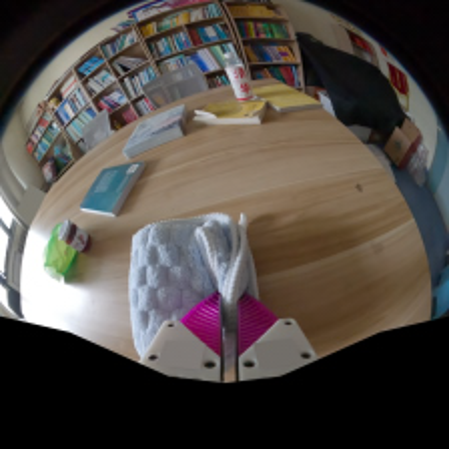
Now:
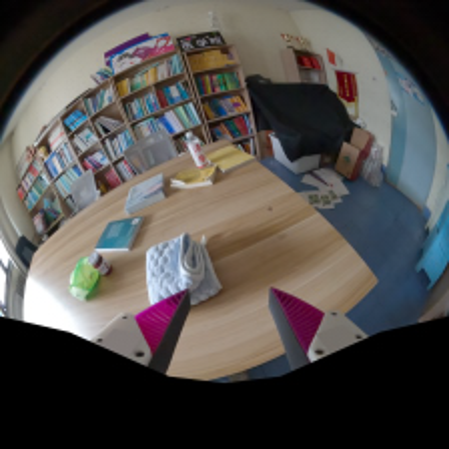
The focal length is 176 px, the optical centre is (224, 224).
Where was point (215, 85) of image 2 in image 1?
[260, 31]
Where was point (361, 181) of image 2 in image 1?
[407, 173]
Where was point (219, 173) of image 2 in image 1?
[270, 111]
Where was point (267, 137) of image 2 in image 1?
[316, 94]
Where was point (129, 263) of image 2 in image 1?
[113, 238]
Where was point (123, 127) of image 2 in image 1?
[146, 64]
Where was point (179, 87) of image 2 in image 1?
[216, 28]
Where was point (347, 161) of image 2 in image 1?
[398, 147]
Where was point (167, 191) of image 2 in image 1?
[187, 127]
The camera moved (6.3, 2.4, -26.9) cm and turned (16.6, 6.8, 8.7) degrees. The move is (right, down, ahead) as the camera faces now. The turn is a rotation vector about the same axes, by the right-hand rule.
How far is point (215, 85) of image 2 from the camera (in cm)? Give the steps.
In image 1: (260, 31)
Lens distortion: too large to triangulate
Depth by eye ≈ 154.6 cm
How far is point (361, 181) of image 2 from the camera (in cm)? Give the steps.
In image 1: (407, 173)
Lens distortion: too large to triangulate
Depth by eye ≈ 148.2 cm
